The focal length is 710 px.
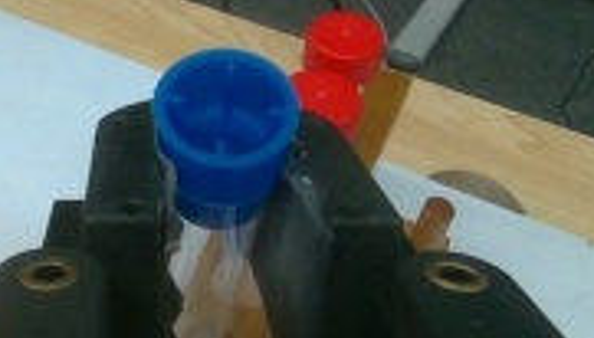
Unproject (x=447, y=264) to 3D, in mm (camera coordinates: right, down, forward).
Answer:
(15, 9, 78)

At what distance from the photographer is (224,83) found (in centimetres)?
8.5

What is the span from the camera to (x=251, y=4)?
157.0 centimetres

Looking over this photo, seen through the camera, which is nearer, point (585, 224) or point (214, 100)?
point (214, 100)

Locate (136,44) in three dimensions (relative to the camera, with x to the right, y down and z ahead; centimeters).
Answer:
(-9.9, -7.7, 42.7)

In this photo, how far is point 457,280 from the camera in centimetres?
7.7

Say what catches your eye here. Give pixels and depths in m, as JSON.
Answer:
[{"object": "blue cap", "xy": [228, 119], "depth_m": 0.088}]

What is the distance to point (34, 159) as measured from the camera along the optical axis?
0.322 m

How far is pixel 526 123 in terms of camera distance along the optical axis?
1.382 feet

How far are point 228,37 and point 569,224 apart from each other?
212 millimetres

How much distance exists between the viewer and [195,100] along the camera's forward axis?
0.280ft

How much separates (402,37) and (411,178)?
1178 millimetres

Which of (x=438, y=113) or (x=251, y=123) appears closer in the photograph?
(x=251, y=123)

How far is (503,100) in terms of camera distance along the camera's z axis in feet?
4.655

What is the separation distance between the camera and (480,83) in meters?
1.448

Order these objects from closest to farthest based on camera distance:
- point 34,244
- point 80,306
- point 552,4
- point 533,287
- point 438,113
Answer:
1. point 80,306
2. point 34,244
3. point 533,287
4. point 438,113
5. point 552,4

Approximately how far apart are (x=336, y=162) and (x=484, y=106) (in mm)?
350
